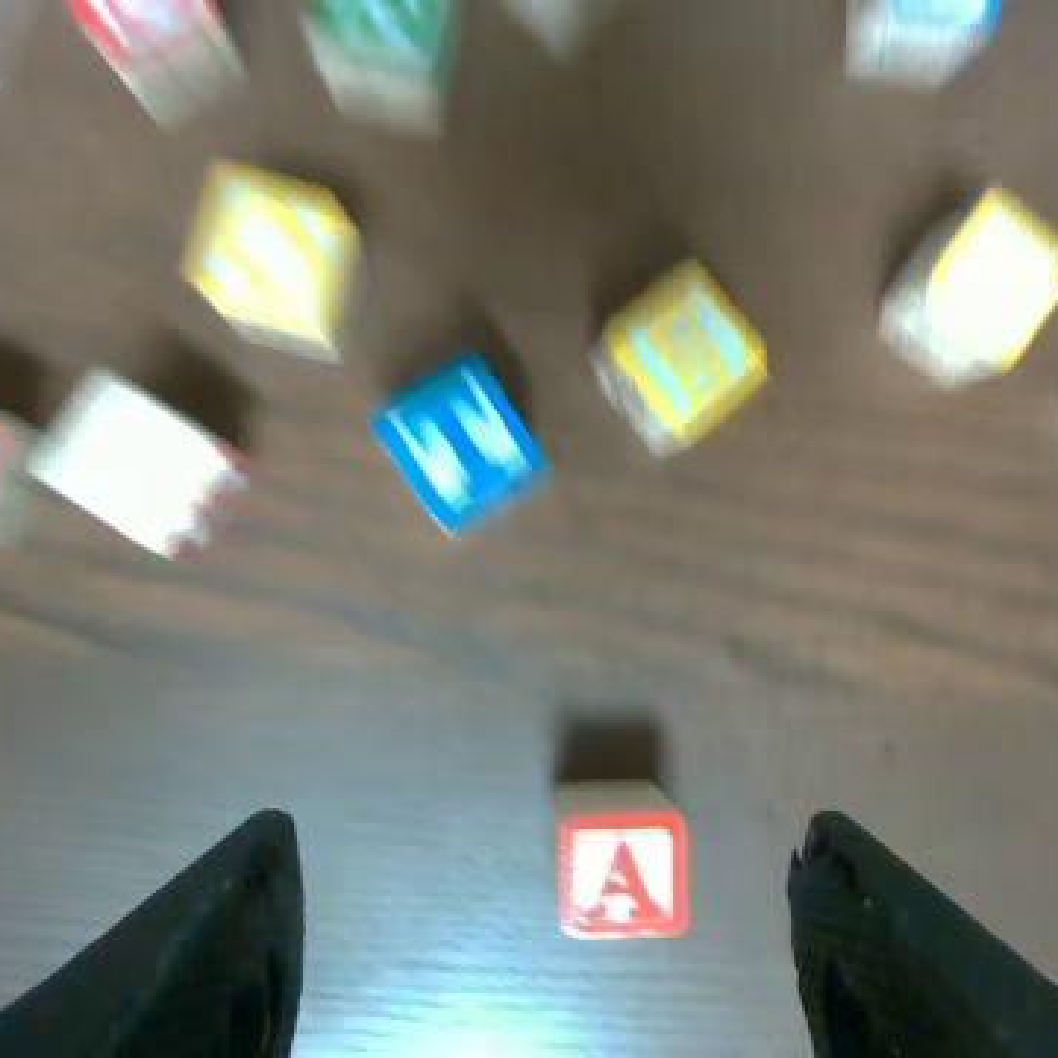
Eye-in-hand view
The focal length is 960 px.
Operator: For my lab report, what is the width of the block near column 451, row 427? In cm, please. A rough figure will do. Don't use digits.
Robot: three centimetres
Operator: Guess how far the block near column 451, row 427 is from the lens. In cm, please. A rough figure will do. Don't use digits.
Robot: twenty-three centimetres
